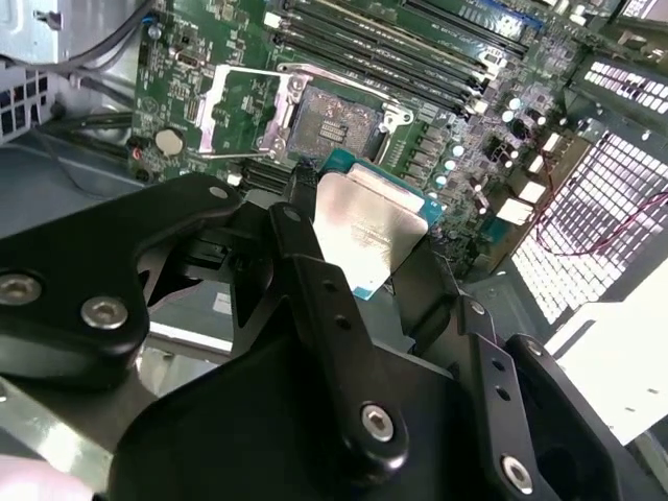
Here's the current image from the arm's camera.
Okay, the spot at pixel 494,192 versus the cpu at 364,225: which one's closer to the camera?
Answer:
The cpu at 364,225 is the nearer one.
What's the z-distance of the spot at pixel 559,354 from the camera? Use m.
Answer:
That's 0.247 meters.
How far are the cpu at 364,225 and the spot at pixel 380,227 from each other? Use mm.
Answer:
Around 6 millimeters.
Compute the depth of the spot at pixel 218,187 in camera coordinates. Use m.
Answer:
0.106 meters.
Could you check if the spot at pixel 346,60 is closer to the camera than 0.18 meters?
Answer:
No
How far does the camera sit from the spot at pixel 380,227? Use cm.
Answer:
The depth is 14.7 centimeters.
